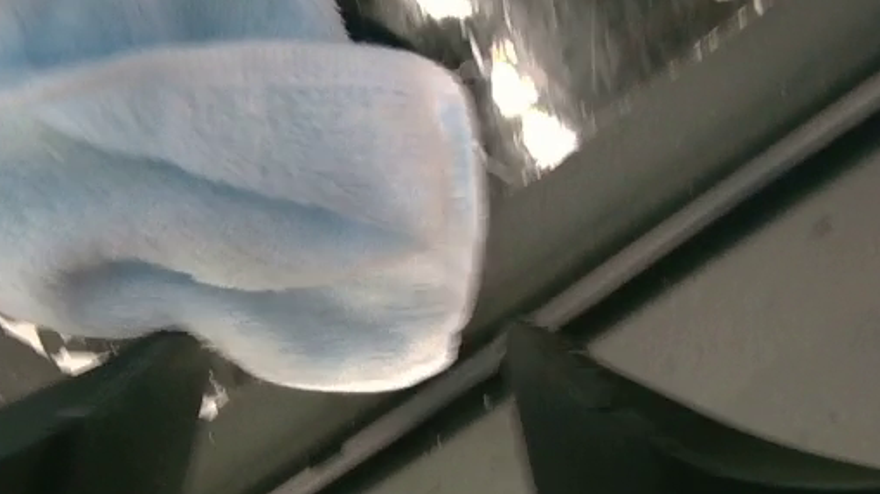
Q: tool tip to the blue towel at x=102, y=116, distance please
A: Approximately 7.0 centimeters.
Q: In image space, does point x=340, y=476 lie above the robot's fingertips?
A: No.
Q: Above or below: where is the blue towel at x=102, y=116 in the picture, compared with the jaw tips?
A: Above.
